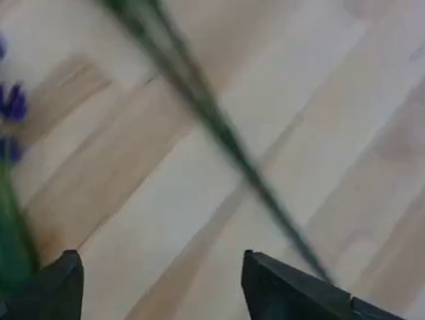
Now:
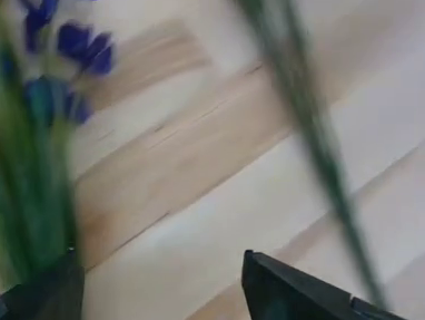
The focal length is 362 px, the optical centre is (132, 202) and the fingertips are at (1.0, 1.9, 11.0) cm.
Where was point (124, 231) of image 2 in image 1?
[74, 239]
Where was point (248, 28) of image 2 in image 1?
[139, 47]
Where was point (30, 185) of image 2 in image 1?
out of view
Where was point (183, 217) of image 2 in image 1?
[120, 216]
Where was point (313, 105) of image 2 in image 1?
[206, 95]
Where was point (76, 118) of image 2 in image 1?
[11, 158]
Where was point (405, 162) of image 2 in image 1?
[299, 122]
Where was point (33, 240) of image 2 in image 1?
[0, 265]
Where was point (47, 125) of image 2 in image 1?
out of view
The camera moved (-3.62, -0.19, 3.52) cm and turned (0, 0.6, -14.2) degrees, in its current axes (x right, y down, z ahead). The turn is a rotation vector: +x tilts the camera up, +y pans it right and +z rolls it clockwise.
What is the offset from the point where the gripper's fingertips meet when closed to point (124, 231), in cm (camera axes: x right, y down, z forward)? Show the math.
Same point in image 1: (74, 239)
Lens distortion: small
Corrected for the turn = (74, 239) rotated by (0, -0.6, 14.2) degrees = (63, 223)
Disparity in x = 63 - 124 = -61 px
Pixels from centre = 63 - 132 = -69 px
Depth = (focal length * move right - pixels from centre * move ahead) / disparity = (362 * (-3.62) - (-69) * 3.52) / (-61) = (-1310.44 - (-242.88)) / (-61) = -1067.56 / (-61) = 17.5 cm
Right of the camera = (x - centre x) * depth / focal length = (124 - 132) * 17.5 / 362 = -0.4 cm
Down from the camera = (y - centre y) * depth / focal length = (231 - 202) * 17.5 / 362 = 1.4 cm
Offset = (right, down, depth) - fingertips = (-0.4, 1.4, 17.5) - (1.0, 1.9, 11.0) = (-1.4, -0.5, 6.5) cm
Between the fingers? no
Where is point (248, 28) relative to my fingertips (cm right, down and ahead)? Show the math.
Same point in image 1: (139, 47)
Lens distortion: small
Corrected for the turn = (139, 47) rotated by (0, -0.6, 14.2) degrees = (173, 53)
Disparity in x = 173 - 248 = -75 px
Pixels from centre = 173 - 132 = 41 px
Depth = (focal length * move right - pixels from centre * move ahead) / disparity = (362 * (-3.62) - 41 * 3.52) / (-75) = (-1310.44 - 144.32) / (-75) = -1454.76 / (-75) = 19.4 cm
Right of the camera ~ 6.3 cm
Down from the camera ~ -9.4 cm
Offset = (right, down, depth) - fingertips = (6.3, -9.4, 19.4) - (1.0, 1.9, 11.0) = (5.3, -11.3, 8.4) cm
Between the fingers? no
